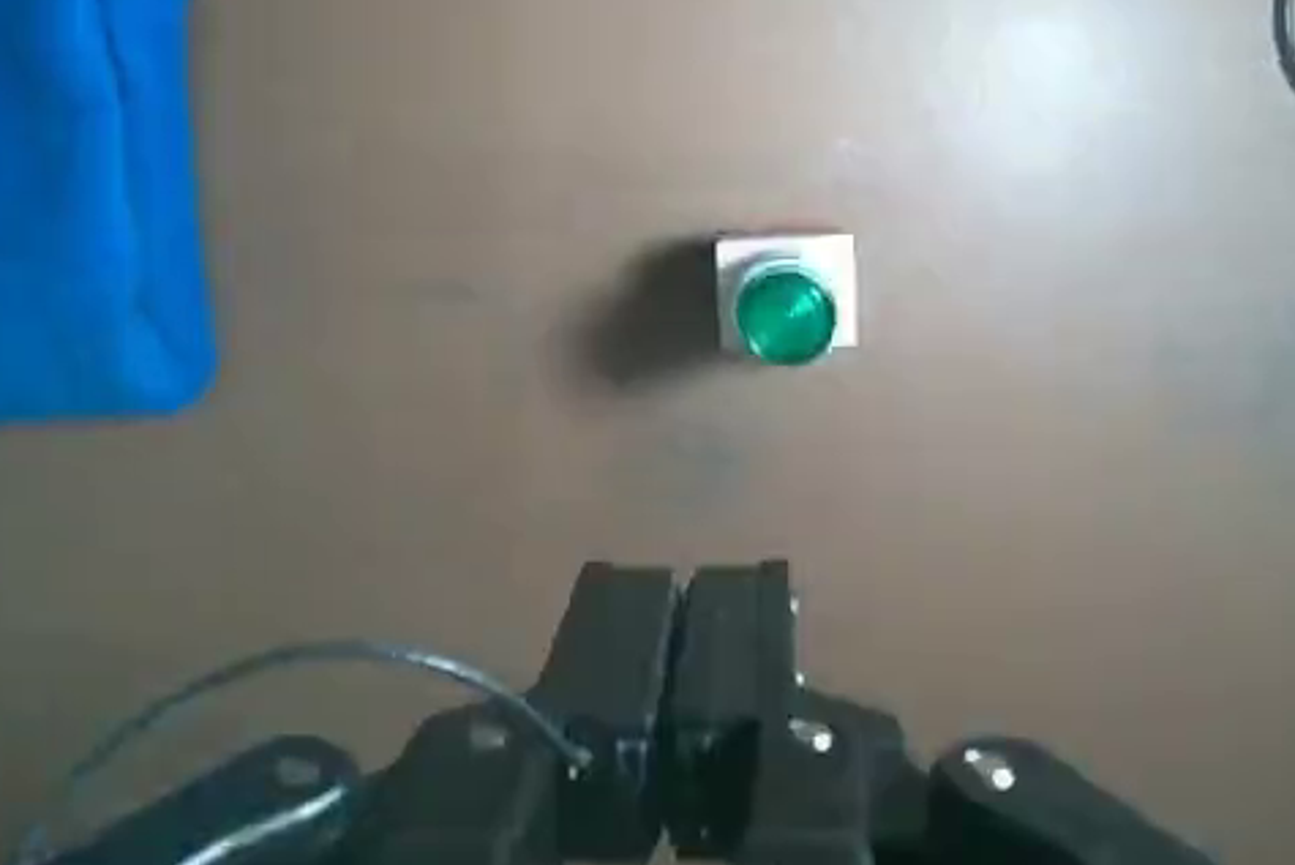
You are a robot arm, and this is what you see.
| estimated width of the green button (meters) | 0.024 |
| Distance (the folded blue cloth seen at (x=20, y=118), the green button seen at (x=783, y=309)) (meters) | 0.224 |
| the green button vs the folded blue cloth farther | folded blue cloth |
